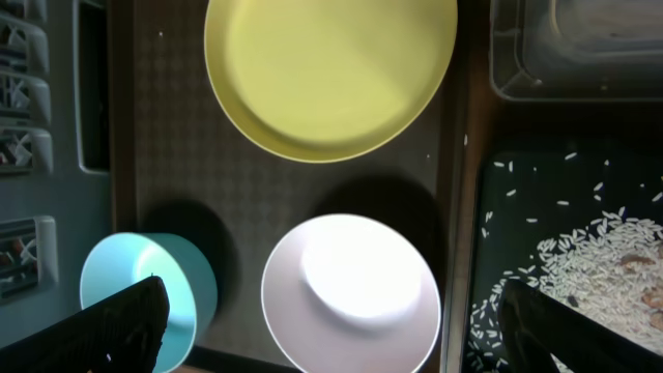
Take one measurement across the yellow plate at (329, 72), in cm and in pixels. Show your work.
Real size ≈ 17.2 cm
Edges: (210, 81), (440, 81)
Size in the image = 440 − 210 = 230 px
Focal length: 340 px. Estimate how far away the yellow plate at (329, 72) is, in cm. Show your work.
Distance = focal length × real size ÷ size in the image = 340 × 17.2 ÷ 230 = 25.4 cm
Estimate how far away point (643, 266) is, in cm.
20.8
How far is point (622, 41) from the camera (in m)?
0.195
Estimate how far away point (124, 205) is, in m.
0.317
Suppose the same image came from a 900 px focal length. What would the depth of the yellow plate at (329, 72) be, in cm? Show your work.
Distance = focal length × real size ÷ size in the image = 900 × 17.2 ÷ 230 = 67.3 cm
